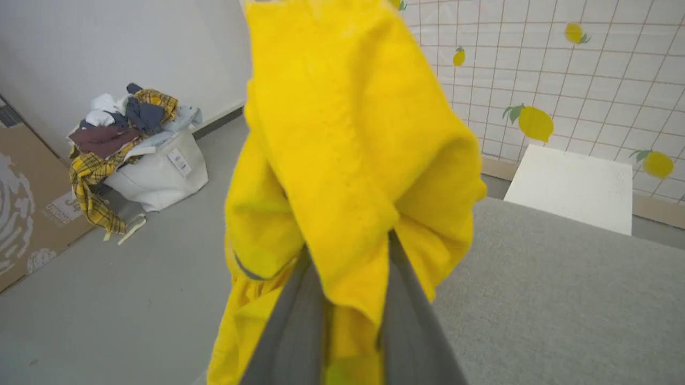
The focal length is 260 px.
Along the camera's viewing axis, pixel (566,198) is 53.0 centimetres out.
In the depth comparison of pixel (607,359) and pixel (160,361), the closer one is pixel (607,359).
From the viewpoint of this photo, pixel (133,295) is 75.3 centimetres away.
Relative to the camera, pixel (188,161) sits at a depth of 103.4 centimetres.
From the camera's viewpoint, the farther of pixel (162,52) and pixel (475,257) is pixel (162,52).
